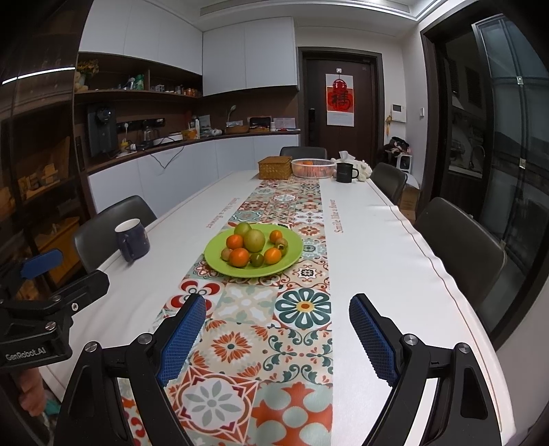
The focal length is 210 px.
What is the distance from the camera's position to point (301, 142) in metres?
2.082

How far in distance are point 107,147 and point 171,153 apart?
0.524 m

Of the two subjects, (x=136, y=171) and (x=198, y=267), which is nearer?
(x=198, y=267)

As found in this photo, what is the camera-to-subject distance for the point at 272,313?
1.052ft

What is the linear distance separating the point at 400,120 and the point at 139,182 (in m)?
2.579

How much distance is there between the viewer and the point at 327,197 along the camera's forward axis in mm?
812

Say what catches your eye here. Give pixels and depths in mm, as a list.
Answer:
- black mug (346, 172): 991 mm
- white slatted basket (313, 167): 1057 mm
- dark blue mug (132, 240): 437 mm
- green plate (216, 262): 419 mm
- wicker box (275, 167): 1060 mm

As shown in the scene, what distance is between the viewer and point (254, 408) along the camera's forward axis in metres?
0.183

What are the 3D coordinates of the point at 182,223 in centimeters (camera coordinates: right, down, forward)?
(-31.2, -4.2, 64.6)

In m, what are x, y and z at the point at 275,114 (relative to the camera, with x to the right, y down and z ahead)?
(-0.022, -1.361, 2.080)

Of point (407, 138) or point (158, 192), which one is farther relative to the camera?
point (407, 138)

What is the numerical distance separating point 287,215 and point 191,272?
1.148 feet

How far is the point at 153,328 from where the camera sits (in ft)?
0.920

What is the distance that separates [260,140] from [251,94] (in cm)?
62.9

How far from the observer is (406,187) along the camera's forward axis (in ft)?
5.970

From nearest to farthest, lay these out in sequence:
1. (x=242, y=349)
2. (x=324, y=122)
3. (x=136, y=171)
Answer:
1. (x=242, y=349)
2. (x=136, y=171)
3. (x=324, y=122)

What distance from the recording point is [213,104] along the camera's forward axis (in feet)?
6.843

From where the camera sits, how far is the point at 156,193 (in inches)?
49.76
